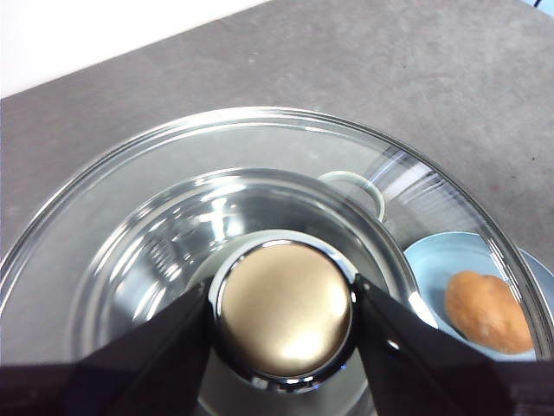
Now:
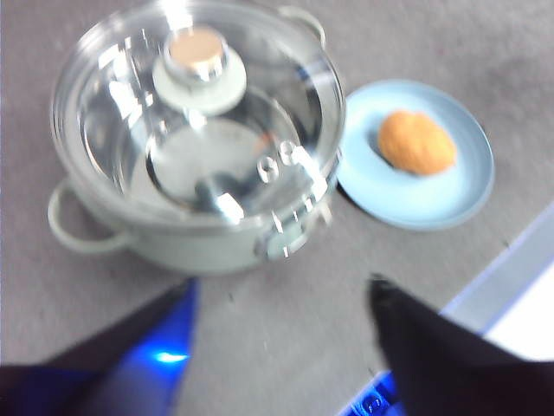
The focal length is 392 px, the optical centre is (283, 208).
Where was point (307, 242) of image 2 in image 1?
out of view
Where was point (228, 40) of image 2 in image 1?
[277, 211]
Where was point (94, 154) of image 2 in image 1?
hidden
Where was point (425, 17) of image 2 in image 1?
[473, 155]
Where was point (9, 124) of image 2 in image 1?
[26, 291]
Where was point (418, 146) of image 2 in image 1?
[500, 322]
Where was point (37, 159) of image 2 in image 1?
[52, 336]
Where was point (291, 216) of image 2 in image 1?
out of view
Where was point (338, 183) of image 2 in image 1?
hidden
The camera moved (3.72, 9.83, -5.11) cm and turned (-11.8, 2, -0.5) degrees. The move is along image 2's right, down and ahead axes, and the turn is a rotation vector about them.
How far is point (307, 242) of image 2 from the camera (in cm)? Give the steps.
Same point in image 1: out of view, so can't triangulate
Depth by eye ~ 43.6 cm
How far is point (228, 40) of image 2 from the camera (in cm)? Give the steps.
Same point in image 1: (277, 211)
Lens distortion: small
Corrected for the turn = (277, 211) rotated by (11.8, -2, 0.5) degrees = (263, 129)
Shift in y = 129 - 40 = 89 px
Pixels from centre = 129 - 208 = -79 px
Depth = (focal length * move down - pixels from centre * move ahead) / shift = (392 * 9.83 - (-79) * (-5.11)) / 89 = (3853.36 - 403.69) / 89 = 3449.67 / 89 = 38.8 cm
